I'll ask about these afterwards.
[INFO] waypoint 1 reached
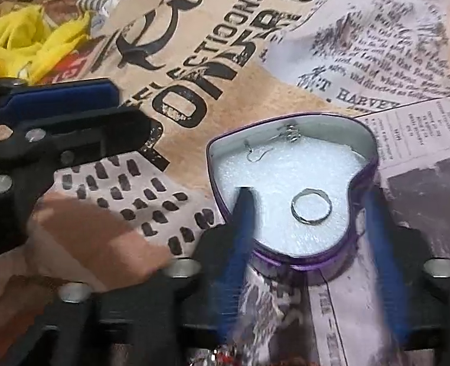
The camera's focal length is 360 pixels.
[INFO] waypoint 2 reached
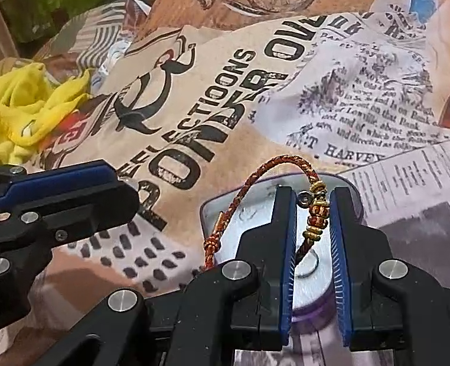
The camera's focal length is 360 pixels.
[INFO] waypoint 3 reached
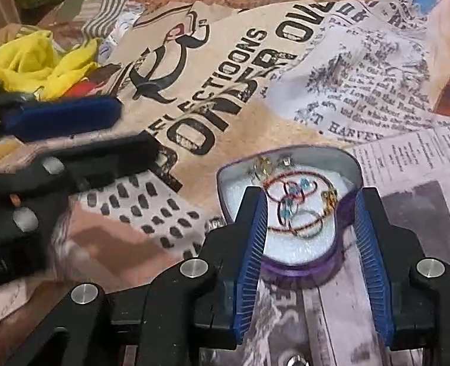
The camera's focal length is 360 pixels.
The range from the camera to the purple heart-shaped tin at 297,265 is 203 mm.
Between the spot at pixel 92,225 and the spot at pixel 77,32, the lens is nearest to the spot at pixel 92,225.
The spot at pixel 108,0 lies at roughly 975 mm from the camera.
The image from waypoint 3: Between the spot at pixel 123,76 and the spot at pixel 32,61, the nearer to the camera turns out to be the spot at pixel 123,76.
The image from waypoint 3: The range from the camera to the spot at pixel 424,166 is 253 mm.
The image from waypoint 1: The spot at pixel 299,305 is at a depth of 181 mm.
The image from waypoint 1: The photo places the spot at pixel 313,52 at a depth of 274 mm.
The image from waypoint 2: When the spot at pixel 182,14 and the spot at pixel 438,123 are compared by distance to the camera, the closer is the spot at pixel 438,123.
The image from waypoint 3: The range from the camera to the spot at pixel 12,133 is 139 mm.
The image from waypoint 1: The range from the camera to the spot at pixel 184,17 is 319 mm.
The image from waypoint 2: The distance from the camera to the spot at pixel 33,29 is 1455 mm.
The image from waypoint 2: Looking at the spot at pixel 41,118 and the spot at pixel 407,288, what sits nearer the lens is the spot at pixel 407,288.
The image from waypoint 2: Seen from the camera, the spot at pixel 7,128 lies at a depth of 566 mm.
